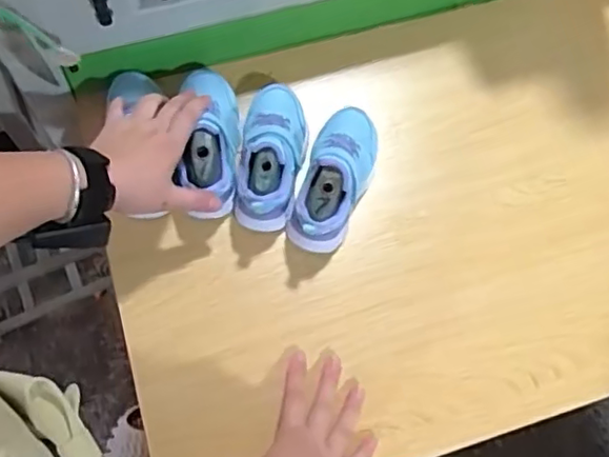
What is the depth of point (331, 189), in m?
0.64
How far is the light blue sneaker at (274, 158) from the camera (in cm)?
68.5
